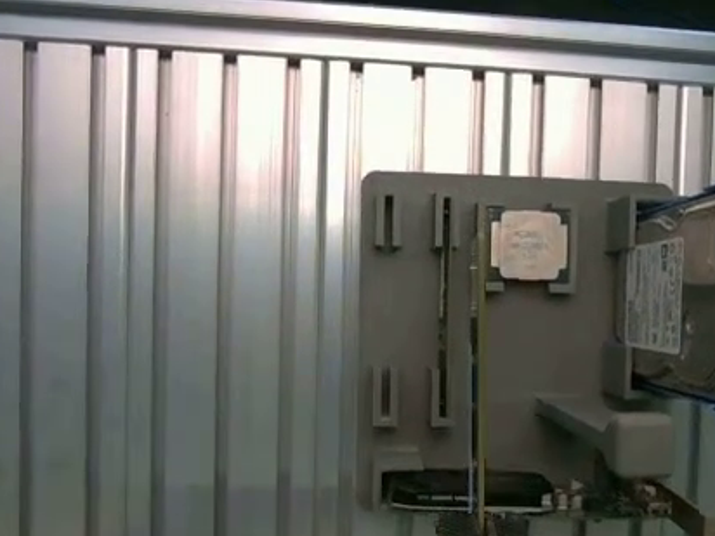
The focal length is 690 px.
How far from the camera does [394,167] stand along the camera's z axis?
17.77 inches

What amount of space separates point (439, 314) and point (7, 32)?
1.045ft

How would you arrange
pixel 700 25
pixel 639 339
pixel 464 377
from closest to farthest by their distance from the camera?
pixel 639 339 → pixel 464 377 → pixel 700 25

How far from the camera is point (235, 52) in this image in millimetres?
458

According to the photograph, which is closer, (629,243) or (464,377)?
(629,243)

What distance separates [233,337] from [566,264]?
21.8 centimetres

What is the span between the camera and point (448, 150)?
453mm

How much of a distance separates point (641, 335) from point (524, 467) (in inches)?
4.56

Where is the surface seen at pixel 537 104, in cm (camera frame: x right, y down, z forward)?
(12.0, -10.9, 45.6)

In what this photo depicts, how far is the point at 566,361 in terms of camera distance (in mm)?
435

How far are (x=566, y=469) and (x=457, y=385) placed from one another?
0.092m

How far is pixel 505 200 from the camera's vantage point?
44.0 cm

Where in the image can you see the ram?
(479, 406)

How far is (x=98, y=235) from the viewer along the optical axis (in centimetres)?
45.0

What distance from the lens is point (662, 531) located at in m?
0.437

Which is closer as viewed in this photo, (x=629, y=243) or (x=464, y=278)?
(x=629, y=243)

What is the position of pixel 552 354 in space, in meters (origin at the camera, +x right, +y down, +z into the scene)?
(0.128, 0.057, 0.435)

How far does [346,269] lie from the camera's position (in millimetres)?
447
